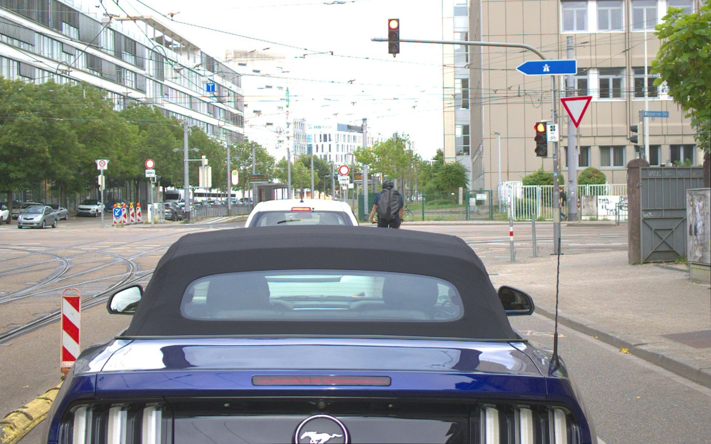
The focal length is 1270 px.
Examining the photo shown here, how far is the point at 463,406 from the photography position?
361 centimetres

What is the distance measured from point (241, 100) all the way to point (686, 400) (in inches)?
1668

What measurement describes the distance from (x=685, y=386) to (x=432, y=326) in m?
6.35

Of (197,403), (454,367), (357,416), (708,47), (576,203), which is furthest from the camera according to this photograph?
(576,203)

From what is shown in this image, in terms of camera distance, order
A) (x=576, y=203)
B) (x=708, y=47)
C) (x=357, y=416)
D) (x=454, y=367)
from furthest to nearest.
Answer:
(x=576, y=203), (x=708, y=47), (x=454, y=367), (x=357, y=416)

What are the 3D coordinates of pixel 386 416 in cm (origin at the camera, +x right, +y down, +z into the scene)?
(9, 55, 352)

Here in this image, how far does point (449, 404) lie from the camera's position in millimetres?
3612

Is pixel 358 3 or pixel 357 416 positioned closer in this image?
pixel 357 416

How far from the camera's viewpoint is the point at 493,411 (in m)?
3.67

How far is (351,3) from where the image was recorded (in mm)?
27383

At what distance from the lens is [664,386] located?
34.4 feet

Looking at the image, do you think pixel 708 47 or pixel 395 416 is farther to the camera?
pixel 708 47

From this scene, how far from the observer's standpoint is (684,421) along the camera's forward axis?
879cm

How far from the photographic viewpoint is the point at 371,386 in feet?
12.2

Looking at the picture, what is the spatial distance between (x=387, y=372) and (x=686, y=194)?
20518 mm

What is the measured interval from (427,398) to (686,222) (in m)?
20.8

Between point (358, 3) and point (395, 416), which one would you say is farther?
point (358, 3)

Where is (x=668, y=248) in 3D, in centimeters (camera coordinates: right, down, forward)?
(583, 57, 2339)

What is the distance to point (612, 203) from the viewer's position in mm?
68749

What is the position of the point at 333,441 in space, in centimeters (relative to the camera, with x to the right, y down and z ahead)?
(-6, 62, 355)

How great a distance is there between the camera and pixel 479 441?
11.9ft

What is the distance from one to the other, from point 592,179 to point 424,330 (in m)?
70.8

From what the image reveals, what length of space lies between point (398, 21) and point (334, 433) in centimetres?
2616
